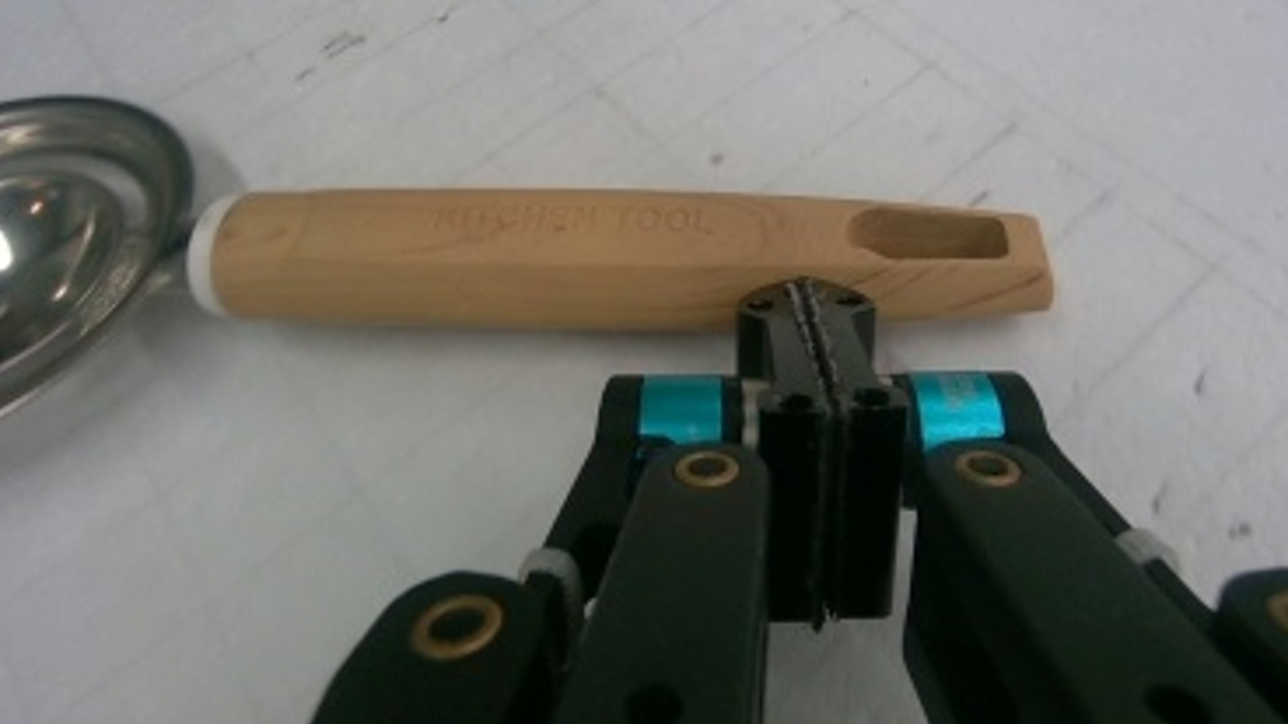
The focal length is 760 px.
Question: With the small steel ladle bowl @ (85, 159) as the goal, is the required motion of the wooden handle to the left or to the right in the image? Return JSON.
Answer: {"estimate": "left"}

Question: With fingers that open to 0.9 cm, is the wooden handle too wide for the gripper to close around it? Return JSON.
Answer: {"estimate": true}

